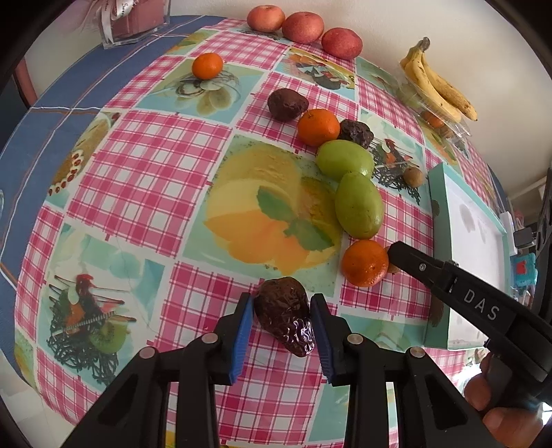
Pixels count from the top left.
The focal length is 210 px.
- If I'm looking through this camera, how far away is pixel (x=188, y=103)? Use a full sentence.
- In camera coordinates, pixel (x=188, y=103) has a depth of 6.6 inches.
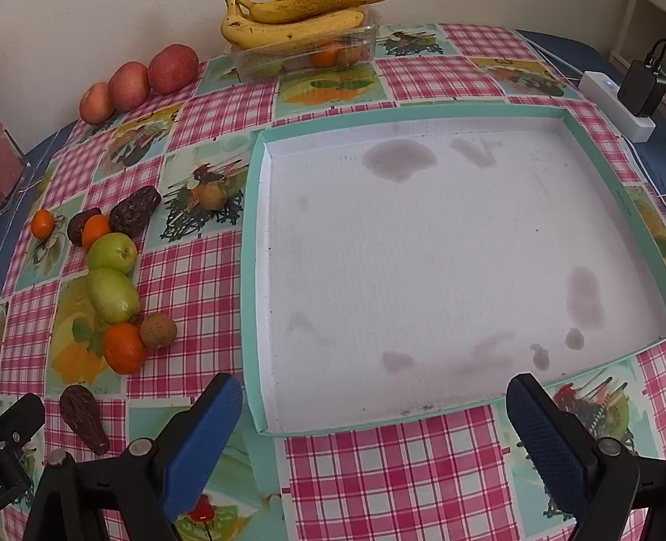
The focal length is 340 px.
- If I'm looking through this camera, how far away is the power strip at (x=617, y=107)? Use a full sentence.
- In camera coordinates, the power strip at (x=617, y=107) has a depth of 10.2 inches.
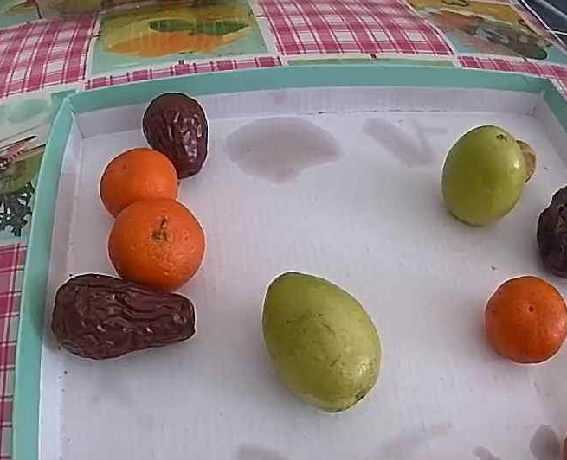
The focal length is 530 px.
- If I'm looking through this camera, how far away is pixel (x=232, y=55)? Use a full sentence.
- In camera coordinates, pixel (x=232, y=55) has a depth of 13.1 inches.
